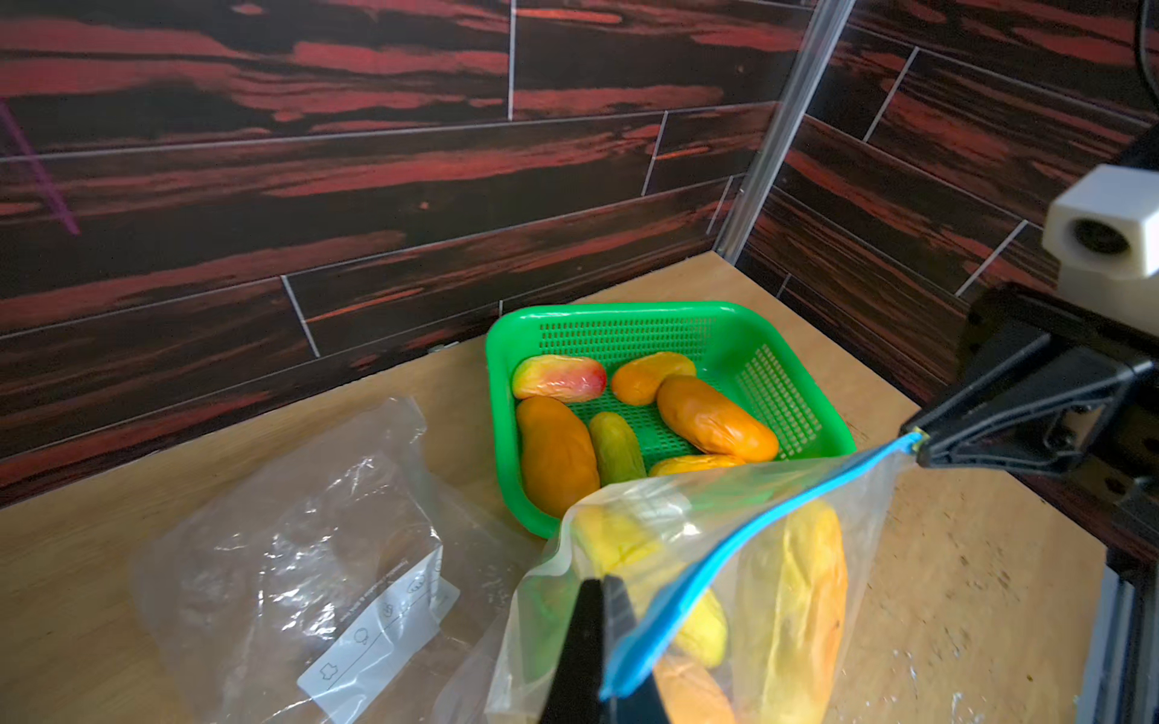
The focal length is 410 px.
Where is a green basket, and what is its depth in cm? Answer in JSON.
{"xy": [746, 360], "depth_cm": 55.3}
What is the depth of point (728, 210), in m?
0.801
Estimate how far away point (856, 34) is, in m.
0.581
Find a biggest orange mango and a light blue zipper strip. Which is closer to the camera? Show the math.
Biggest orange mango: pixel (702, 415), depth ~ 44.7 cm
Light blue zipper strip: pixel (637, 652), depth ~ 7.1 cm
Depths: 7.1 < 44.7
Closer: light blue zipper strip
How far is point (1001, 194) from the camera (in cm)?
51.6
